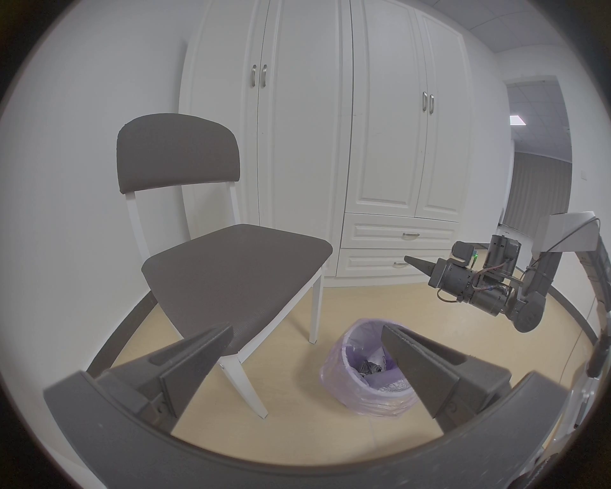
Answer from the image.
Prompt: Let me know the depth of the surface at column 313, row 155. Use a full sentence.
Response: The distance from the camera to the surface at column 313, row 155 is 649 millimeters.

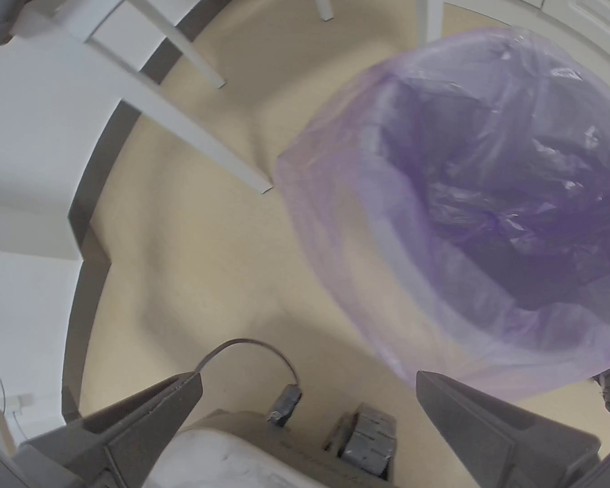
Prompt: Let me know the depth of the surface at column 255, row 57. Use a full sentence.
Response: The distance from the camera to the surface at column 255, row 57 is 523 millimeters.

